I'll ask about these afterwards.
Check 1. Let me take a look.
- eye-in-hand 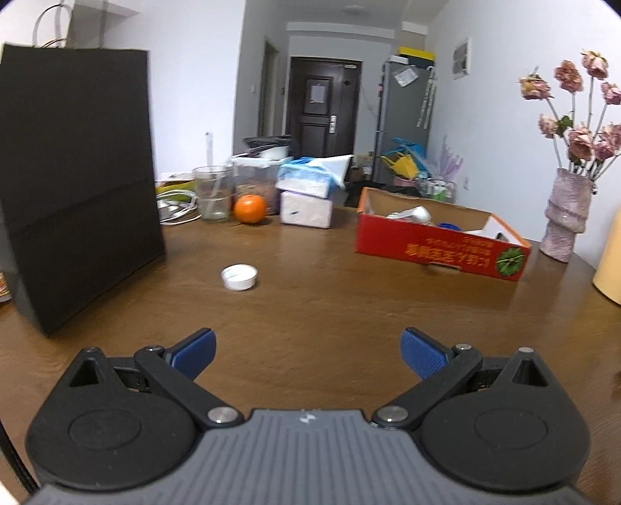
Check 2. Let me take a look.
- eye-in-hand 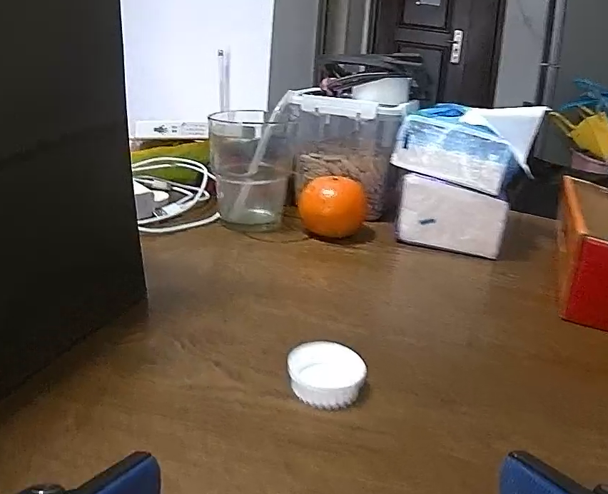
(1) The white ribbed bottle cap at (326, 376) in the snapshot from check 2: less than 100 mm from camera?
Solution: No
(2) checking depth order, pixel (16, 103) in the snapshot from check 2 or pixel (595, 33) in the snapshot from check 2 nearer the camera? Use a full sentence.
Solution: Of pixel (595, 33) in the snapshot from check 2 and pixel (16, 103) in the snapshot from check 2, the one nearer the lens is pixel (16, 103) in the snapshot from check 2.
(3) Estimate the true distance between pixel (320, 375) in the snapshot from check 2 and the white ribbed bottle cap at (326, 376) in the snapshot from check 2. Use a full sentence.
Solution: The distance from pixel (320, 375) in the snapshot from check 2 to the white ribbed bottle cap at (326, 376) in the snapshot from check 2 is 3 mm.
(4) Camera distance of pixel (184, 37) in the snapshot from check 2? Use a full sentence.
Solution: The range from the camera to pixel (184, 37) in the snapshot from check 2 is 2697 mm.
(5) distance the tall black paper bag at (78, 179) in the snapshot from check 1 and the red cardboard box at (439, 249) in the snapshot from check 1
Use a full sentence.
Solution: Going straight from the tall black paper bag at (78, 179) in the snapshot from check 1 to the red cardboard box at (439, 249) in the snapshot from check 1 covers 524 mm.
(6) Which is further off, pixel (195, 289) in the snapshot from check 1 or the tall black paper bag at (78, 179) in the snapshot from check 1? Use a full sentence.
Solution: Checking pixel (195, 289) in the snapshot from check 1 against the tall black paper bag at (78, 179) in the snapshot from check 1, the farther from the camera turns out to be pixel (195, 289) in the snapshot from check 1.
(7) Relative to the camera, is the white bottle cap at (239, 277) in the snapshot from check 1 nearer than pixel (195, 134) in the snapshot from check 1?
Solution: Yes
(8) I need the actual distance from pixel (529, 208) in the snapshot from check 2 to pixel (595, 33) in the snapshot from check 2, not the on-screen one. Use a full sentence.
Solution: The Euclidean distance from pixel (529, 208) in the snapshot from check 2 to pixel (595, 33) in the snapshot from check 2 measures 1761 mm.
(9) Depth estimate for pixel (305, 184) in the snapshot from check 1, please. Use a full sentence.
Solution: Looking through the camera, pixel (305, 184) in the snapshot from check 1 is about 546 mm away.
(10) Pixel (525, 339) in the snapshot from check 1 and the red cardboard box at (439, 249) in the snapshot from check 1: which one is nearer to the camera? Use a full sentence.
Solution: Looking at pixel (525, 339) in the snapshot from check 1 and the red cardboard box at (439, 249) in the snapshot from check 1, what sits nearer the lens is pixel (525, 339) in the snapshot from check 1.
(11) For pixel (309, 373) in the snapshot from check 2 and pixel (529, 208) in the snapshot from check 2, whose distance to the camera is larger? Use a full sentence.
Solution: Comparing pixel (309, 373) in the snapshot from check 2 with pixel (529, 208) in the snapshot from check 2, the object at greater depth is pixel (529, 208) in the snapshot from check 2.
